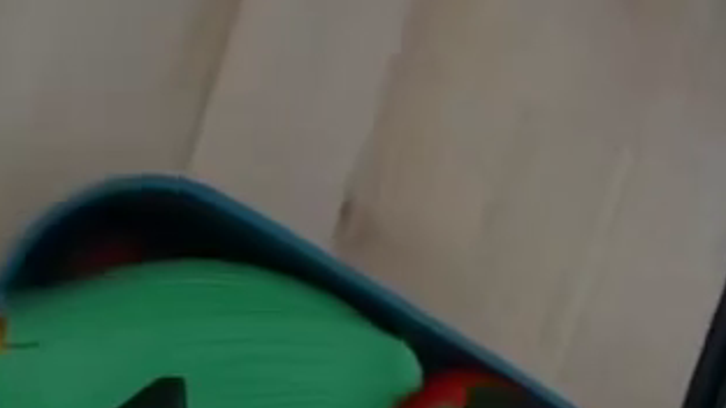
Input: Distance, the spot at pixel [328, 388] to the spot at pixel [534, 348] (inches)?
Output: Somewhere around 4.6 in.
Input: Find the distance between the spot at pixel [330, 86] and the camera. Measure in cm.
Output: It's about 21.4 cm away.
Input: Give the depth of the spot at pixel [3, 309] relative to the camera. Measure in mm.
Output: 126 mm from the camera.
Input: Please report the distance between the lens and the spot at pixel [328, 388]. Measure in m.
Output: The depth is 0.150 m.
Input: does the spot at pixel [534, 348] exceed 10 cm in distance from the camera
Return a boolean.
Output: True
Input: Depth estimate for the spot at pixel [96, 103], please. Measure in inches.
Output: It's 7.3 in away.
